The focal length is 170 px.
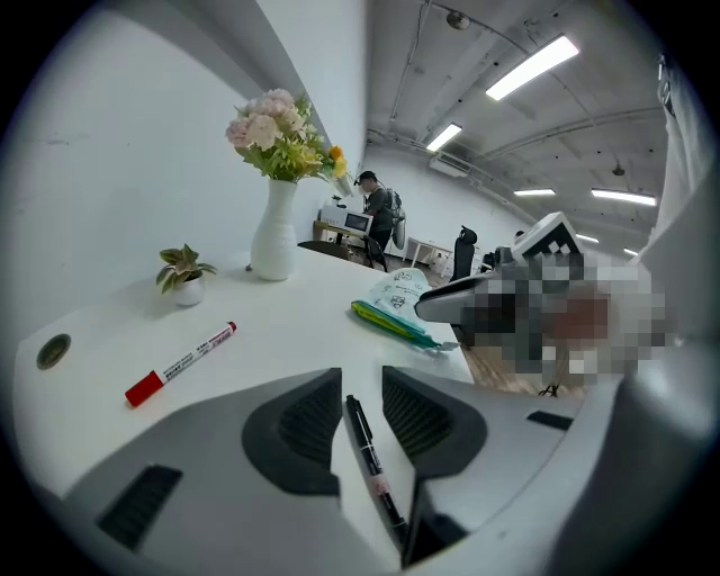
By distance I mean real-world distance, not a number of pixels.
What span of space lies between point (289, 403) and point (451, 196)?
5.34 metres

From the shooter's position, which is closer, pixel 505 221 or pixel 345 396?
pixel 345 396

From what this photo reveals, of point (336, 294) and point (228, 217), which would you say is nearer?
point (336, 294)

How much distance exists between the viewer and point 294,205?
1193 mm

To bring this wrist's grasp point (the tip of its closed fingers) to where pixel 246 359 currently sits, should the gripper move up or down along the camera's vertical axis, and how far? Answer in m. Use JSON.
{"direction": "down", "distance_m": 0.025}

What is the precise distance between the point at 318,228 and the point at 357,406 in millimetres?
2185

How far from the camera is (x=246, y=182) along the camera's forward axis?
1.970 ft

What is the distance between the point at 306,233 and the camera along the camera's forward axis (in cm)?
167.1

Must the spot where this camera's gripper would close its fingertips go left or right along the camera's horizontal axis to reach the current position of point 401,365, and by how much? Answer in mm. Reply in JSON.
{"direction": "right", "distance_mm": 46}

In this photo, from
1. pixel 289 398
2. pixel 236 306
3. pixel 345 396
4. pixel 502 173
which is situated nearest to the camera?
pixel 289 398

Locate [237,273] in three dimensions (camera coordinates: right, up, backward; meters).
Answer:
(-0.266, 0.031, -0.323)

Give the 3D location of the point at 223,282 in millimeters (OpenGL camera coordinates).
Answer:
(-264, 10, -276)

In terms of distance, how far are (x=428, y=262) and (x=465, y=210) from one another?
1846 millimetres

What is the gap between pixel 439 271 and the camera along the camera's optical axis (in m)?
4.51

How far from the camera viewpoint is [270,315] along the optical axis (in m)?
0.24

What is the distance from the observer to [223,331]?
168 millimetres

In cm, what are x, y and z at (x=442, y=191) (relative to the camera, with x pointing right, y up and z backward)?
(222.4, 261.6, -398.2)

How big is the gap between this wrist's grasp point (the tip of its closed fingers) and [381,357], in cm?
11.7

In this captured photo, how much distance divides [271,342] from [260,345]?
0.57 inches

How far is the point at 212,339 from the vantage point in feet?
0.50

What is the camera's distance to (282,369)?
6.40 inches

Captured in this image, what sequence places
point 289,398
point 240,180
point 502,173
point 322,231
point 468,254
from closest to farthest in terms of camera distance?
point 289,398, point 240,180, point 468,254, point 322,231, point 502,173

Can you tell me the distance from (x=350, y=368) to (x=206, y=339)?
17.9cm

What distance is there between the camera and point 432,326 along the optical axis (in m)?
0.32

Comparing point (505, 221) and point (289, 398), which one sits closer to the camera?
point (289, 398)

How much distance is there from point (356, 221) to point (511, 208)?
5393 mm

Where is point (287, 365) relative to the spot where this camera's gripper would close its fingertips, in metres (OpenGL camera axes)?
(-0.088, -0.031, -0.060)
